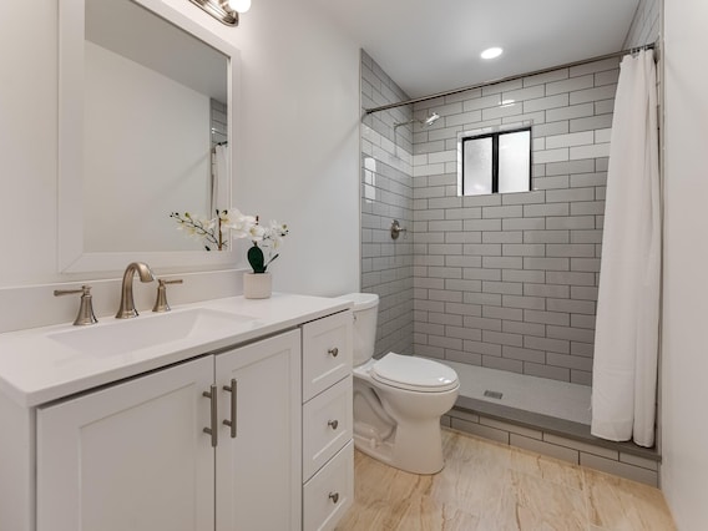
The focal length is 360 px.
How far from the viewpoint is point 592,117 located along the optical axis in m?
2.61

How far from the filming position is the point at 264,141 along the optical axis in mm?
1653

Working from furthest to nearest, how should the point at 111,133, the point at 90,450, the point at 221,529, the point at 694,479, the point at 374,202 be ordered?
the point at 374,202, the point at 694,479, the point at 111,133, the point at 221,529, the point at 90,450

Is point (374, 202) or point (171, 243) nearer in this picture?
point (171, 243)

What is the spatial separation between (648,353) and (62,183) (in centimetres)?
244

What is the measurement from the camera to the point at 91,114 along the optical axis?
1046mm

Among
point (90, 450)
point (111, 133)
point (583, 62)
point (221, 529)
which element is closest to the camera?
point (90, 450)

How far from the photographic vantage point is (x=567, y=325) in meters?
2.75

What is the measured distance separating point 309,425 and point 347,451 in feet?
1.03

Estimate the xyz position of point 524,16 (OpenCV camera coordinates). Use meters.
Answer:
(1.01, -1.48, 2.15)

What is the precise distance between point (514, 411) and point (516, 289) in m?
1.09

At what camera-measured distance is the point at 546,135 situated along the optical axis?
2.76 metres

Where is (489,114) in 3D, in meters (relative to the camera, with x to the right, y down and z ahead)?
(1.09, -1.23, 2.94)

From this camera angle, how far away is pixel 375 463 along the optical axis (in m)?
1.88

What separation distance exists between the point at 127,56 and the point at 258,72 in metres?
0.59

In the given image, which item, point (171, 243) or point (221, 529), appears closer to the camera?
point (221, 529)

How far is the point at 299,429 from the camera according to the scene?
1092 millimetres

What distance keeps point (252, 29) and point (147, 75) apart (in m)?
0.61

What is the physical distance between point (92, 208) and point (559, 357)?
10.00ft

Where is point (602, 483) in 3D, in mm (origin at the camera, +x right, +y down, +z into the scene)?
(1180, 1036, 1737)

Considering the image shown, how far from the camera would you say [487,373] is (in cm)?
290

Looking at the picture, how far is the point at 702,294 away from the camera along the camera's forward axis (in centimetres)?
124

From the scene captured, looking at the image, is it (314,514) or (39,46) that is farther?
(314,514)
